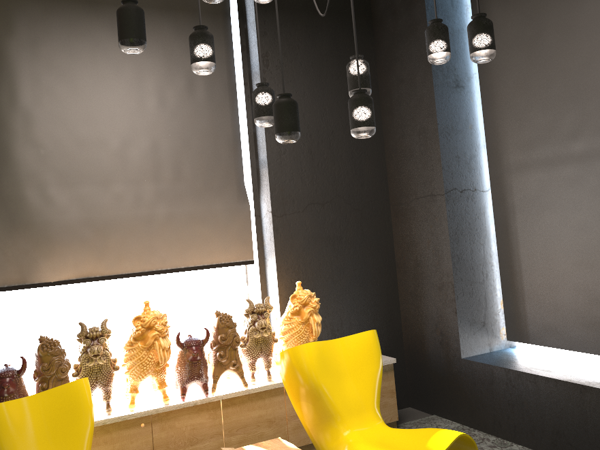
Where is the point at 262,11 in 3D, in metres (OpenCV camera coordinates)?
(-0.29, -1.68, 4.64)

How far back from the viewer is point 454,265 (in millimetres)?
4516

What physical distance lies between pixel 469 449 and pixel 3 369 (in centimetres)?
255

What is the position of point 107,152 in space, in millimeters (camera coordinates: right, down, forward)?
(-1377, -517, 4257)

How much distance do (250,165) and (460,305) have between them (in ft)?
6.28

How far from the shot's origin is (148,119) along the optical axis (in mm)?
4405

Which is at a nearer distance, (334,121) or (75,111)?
(75,111)

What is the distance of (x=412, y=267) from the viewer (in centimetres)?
492

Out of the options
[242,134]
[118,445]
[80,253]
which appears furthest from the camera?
[242,134]

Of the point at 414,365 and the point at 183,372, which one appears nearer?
the point at 183,372

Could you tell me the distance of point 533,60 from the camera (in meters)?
4.22

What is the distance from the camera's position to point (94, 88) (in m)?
4.23

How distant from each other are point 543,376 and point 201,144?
9.35 ft

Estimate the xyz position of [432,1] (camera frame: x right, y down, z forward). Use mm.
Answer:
(1014, -1711, 4553)

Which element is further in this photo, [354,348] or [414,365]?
[414,365]

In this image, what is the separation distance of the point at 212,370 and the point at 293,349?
74cm

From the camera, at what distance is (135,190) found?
434 centimetres

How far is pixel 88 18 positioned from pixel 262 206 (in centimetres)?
189

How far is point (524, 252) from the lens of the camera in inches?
175

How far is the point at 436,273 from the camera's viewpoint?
4.67m

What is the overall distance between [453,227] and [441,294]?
0.52m

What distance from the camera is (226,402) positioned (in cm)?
395

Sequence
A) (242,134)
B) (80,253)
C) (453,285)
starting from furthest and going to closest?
(242,134)
(453,285)
(80,253)
